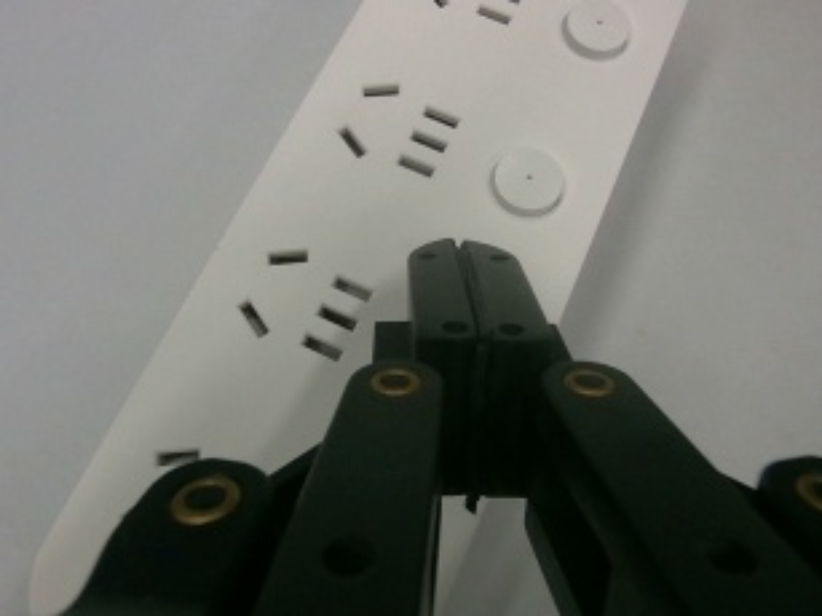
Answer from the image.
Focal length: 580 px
**Question:** Find the depth of the round button located at (526, 172). In inches, please. No need to be exact. Write numbers in words.
**Answer:** five inches

**Question:** Find the depth of the power strip located at (459, 135). In inches, please. No need to be exact. Write numbers in words.
**Answer:** five inches

